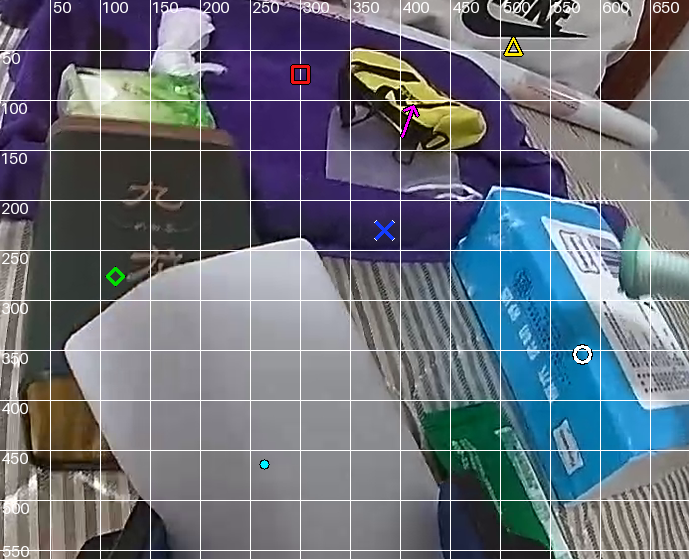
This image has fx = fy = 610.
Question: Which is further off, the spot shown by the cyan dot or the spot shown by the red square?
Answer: The spot shown by the red square.

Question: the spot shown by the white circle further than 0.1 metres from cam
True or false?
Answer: True.

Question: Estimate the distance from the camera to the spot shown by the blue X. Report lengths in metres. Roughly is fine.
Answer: Roughly 0.31 metres.

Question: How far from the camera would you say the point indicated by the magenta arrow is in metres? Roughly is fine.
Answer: Roughly 0.39 metres.

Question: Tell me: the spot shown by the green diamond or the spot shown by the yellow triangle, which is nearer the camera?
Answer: The spot shown by the green diamond.

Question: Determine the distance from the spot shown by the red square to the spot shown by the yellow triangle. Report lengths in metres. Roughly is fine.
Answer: Roughly 0.23 metres.

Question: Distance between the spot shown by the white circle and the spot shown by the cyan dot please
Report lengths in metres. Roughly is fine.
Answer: Roughly 0.20 metres.

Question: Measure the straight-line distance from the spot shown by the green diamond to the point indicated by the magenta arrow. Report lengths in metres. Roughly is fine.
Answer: Roughly 0.27 metres.

